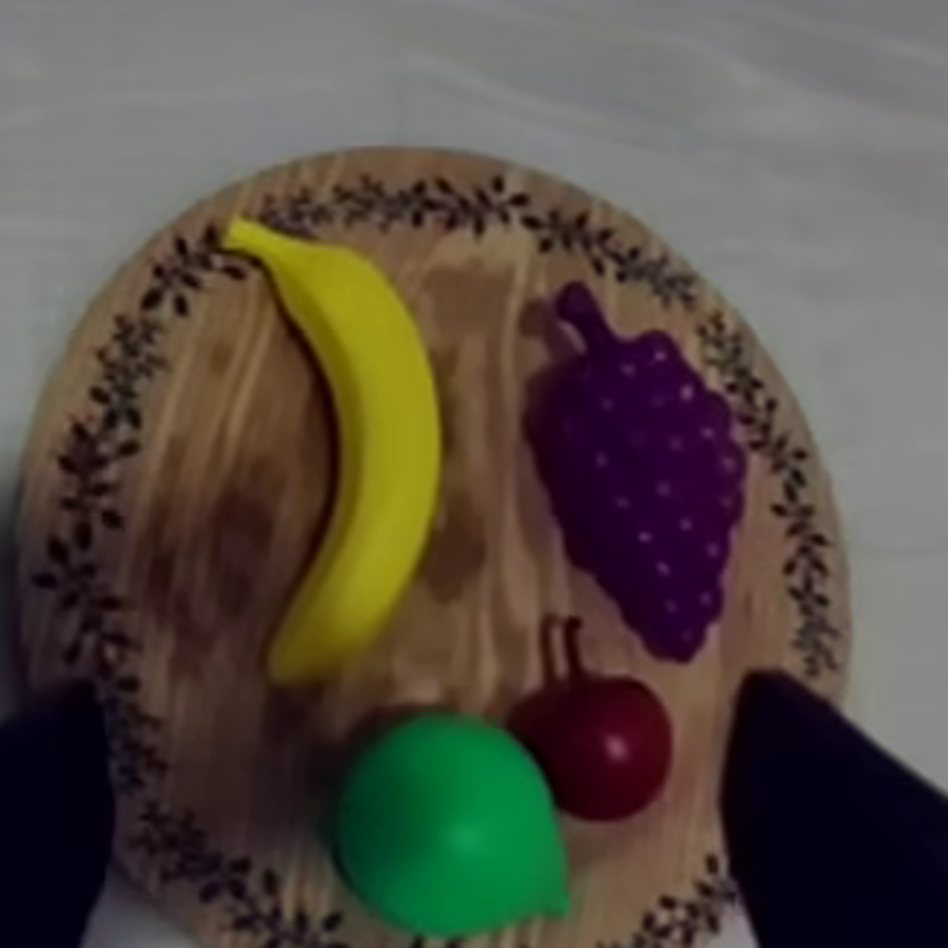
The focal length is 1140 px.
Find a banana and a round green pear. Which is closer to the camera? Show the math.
Banana: pixel (333, 287), depth ≈ 34.9 cm
Round green pear: pixel (447, 832), depth ≈ 29.6 cm
Comparison: 29.6 < 34.9
Closer to the camera: round green pear
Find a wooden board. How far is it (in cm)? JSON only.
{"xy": [176, 462], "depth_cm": 34.2}
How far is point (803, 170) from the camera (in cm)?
48.8
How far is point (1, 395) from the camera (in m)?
0.327
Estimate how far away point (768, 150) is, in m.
0.482
